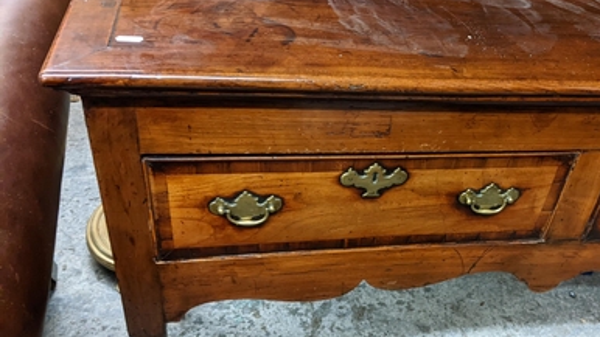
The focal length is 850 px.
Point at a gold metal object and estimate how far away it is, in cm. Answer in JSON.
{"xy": [246, 208], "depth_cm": 109.3}
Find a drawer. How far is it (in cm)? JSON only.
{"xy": [347, 201], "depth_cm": 113.3}
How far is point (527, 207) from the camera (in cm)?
120.9
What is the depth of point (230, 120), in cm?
101.7
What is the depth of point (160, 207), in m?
1.071
